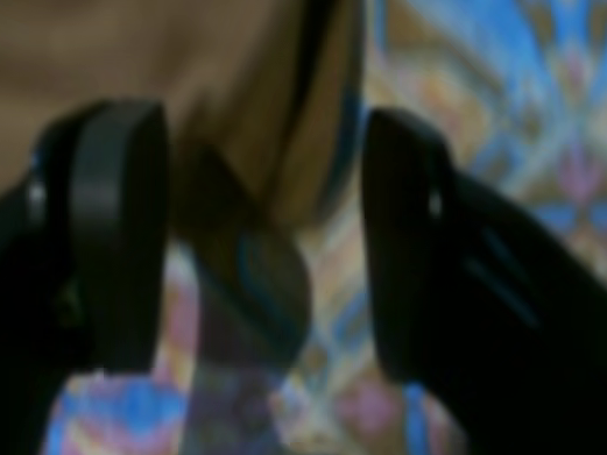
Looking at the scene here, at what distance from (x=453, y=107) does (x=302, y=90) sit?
37 mm

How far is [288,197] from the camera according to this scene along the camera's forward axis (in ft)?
0.506

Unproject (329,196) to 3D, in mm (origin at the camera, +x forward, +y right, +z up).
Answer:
(155, 6, 8)

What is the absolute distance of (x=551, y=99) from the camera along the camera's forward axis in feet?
0.519

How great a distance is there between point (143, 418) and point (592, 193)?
4.68 inches

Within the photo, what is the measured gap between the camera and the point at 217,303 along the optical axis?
0.153 metres

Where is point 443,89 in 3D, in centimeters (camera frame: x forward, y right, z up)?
(15.8, 3.4, 3.4)

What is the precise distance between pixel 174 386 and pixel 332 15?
0.098 metres

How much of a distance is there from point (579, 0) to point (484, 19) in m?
0.024

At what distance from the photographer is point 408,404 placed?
0.152 meters

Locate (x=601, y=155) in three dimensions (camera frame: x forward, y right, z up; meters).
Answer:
(0.157, 0.070, 0.017)

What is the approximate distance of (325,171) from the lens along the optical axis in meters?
0.155

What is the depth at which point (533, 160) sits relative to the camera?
0.157 m

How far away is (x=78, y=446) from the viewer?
0.151 meters

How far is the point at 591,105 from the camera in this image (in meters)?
0.158

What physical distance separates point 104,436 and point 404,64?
0.380 ft

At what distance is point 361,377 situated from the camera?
0.153 metres

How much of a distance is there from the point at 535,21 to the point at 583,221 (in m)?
0.050
